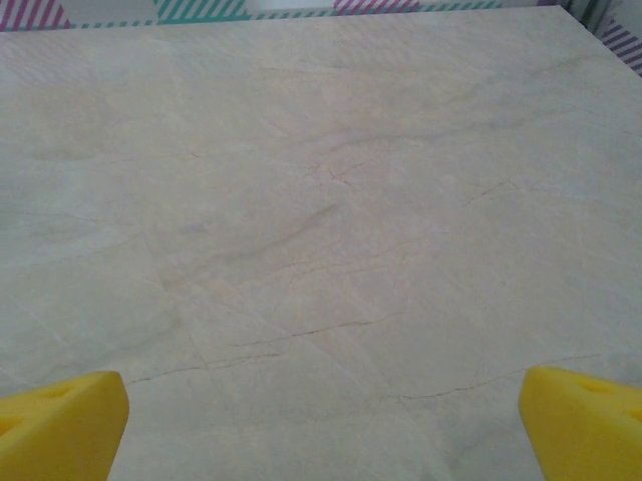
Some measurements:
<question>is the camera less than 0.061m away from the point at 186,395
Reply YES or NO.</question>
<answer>NO.</answer>
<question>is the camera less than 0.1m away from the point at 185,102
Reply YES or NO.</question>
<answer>NO.</answer>
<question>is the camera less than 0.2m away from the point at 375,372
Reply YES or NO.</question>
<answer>YES.</answer>
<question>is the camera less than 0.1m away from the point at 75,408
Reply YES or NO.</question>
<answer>YES.</answer>
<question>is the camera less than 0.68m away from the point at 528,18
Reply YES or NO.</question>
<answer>YES.</answer>
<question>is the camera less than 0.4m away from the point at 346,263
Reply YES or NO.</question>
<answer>YES.</answer>
